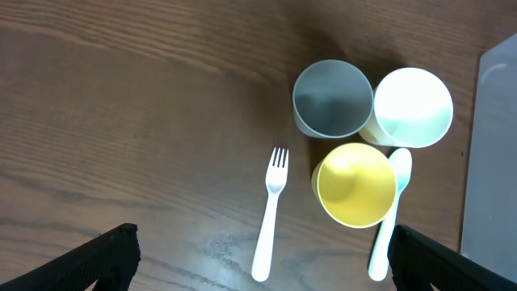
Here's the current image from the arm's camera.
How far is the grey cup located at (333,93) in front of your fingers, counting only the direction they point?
~23.7 cm
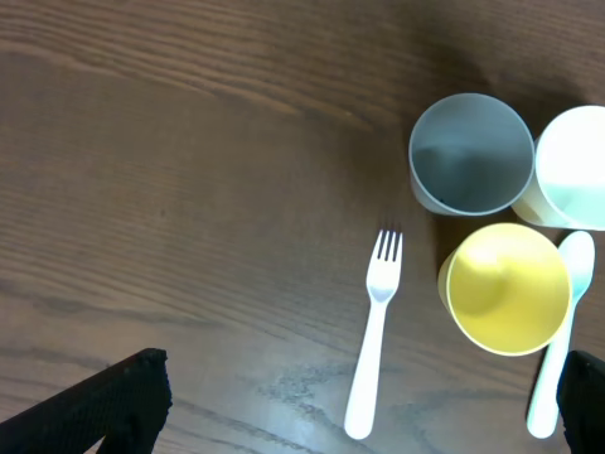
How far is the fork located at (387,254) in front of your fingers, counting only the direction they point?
~21.3 cm
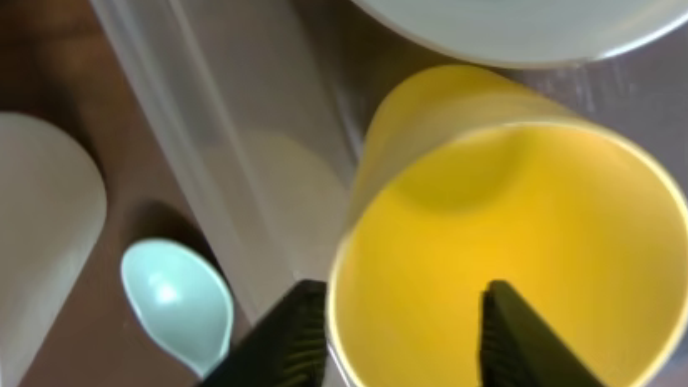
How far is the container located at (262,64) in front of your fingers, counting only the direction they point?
~9.7 cm
